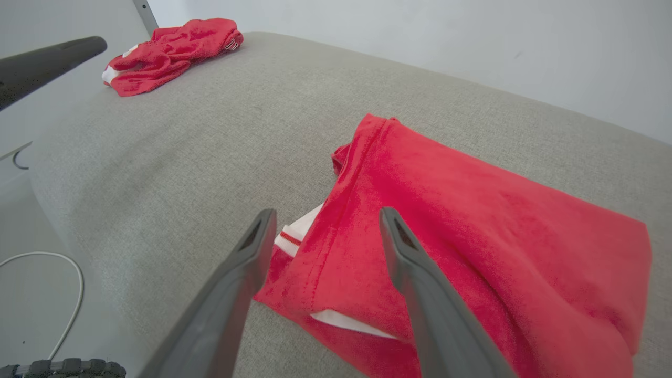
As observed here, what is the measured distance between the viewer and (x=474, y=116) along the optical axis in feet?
0.937

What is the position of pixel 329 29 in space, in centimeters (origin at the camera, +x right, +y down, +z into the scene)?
(-1.9, -44.7, 63.2)

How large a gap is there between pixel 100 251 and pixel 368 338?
25.6cm

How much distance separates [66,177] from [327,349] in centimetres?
36.7

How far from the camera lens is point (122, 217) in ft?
0.800

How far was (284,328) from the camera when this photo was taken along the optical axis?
168 mm

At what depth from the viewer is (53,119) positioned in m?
0.370

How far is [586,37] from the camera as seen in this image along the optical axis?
379 mm

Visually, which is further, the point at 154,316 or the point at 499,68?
the point at 499,68

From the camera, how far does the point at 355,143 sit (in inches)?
7.84

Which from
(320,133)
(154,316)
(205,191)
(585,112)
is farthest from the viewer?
(585,112)

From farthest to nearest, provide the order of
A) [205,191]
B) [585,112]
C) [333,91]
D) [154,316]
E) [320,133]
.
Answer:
[585,112] → [333,91] → [320,133] → [205,191] → [154,316]

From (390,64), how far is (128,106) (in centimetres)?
38.2

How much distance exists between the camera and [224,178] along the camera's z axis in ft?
0.814

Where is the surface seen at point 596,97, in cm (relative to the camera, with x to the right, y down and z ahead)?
(44.0, -18.8, 41.6)

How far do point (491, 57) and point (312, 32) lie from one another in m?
0.438

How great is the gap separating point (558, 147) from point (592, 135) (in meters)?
0.056

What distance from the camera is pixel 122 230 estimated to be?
0.775ft

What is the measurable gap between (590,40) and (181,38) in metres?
0.658

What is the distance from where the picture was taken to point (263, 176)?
0.244 metres

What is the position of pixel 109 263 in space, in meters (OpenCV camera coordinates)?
(-0.203, 0.049, 0.223)

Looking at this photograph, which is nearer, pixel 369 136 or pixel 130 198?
pixel 369 136

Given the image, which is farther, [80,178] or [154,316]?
[80,178]
